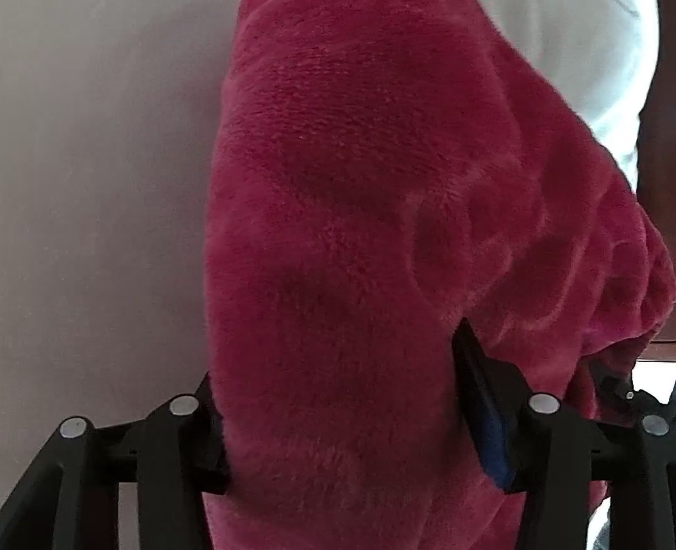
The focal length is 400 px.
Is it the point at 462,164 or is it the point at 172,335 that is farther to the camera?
the point at 172,335

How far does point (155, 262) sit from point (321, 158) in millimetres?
111

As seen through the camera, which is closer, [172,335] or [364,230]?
[364,230]

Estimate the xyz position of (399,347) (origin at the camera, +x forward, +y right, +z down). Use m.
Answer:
(0.089, 0.014, 0.017)

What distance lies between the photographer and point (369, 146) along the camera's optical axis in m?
0.088

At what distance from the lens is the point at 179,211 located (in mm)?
166

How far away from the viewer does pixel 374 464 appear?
0.086 meters

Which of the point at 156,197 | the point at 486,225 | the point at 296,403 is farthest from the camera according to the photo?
the point at 156,197

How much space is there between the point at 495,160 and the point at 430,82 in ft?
0.102

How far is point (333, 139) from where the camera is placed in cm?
8.7

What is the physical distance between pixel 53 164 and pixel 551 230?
206 mm

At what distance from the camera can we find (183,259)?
0.170m

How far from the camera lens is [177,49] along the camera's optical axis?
0.150 metres

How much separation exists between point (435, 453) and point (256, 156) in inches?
3.42

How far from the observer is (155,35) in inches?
5.61

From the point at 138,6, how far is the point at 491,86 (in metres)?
0.156

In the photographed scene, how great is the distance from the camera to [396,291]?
0.089m

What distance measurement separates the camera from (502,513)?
178mm

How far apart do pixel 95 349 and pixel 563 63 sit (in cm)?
41.5

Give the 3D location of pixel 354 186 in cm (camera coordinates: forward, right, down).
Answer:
(8.8, 0.4, -2.0)

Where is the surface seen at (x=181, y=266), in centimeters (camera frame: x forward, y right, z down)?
(17.0, -7.1, -0.2)

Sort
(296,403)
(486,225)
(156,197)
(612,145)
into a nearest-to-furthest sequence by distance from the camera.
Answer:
(296,403) < (486,225) < (156,197) < (612,145)
